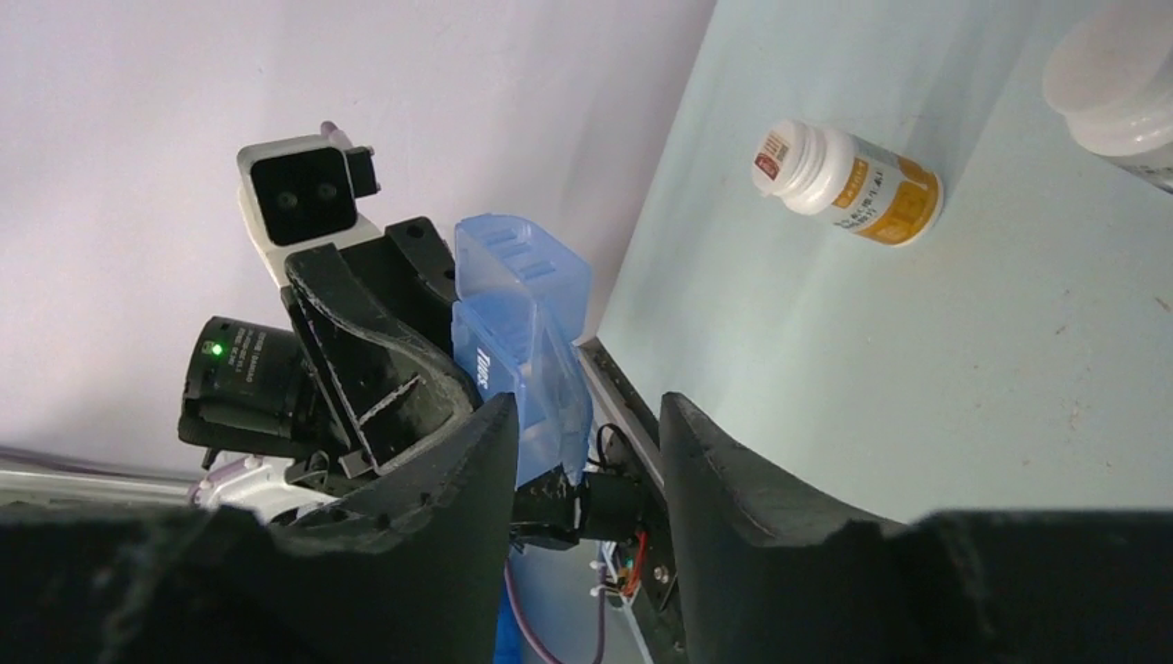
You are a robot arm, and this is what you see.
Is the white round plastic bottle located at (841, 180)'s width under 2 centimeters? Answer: No
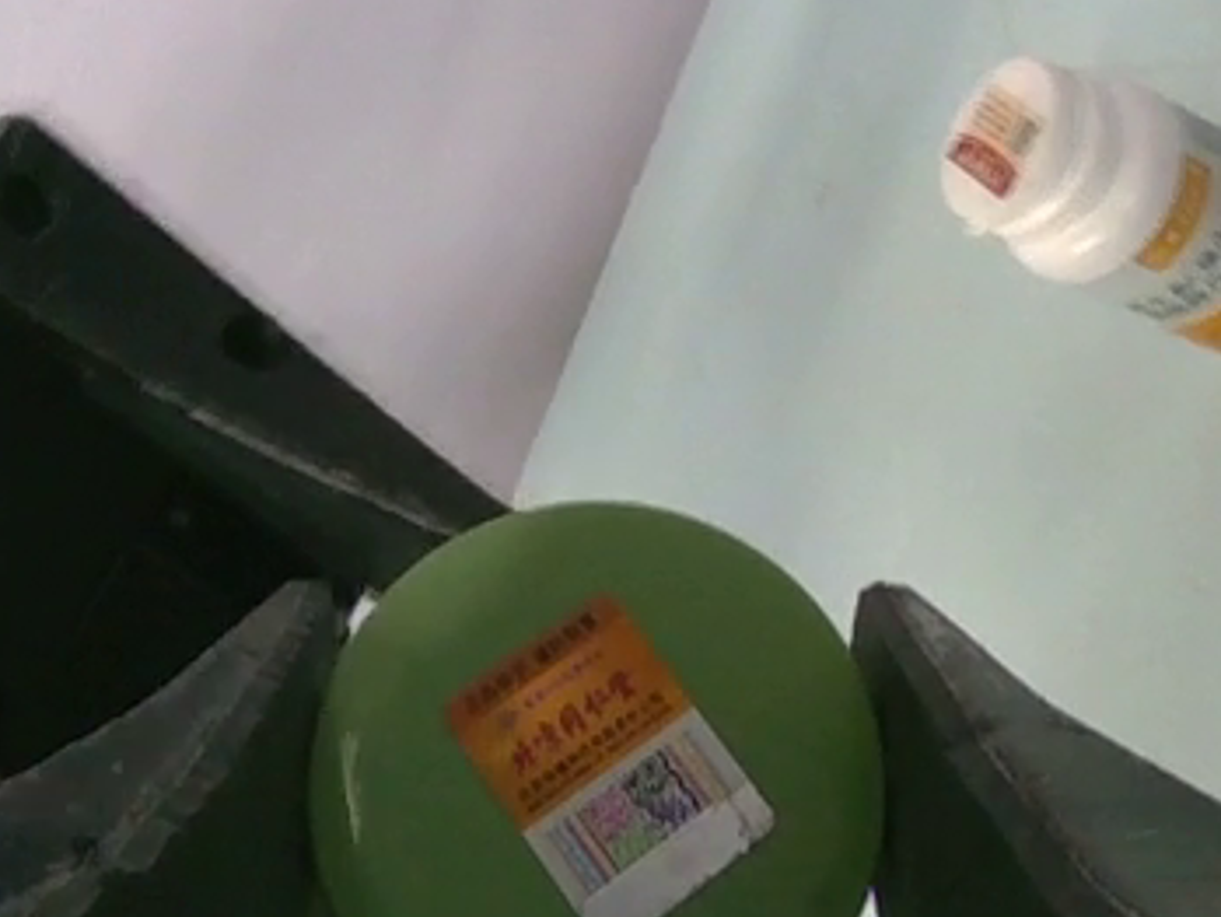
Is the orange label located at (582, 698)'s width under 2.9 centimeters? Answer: Yes
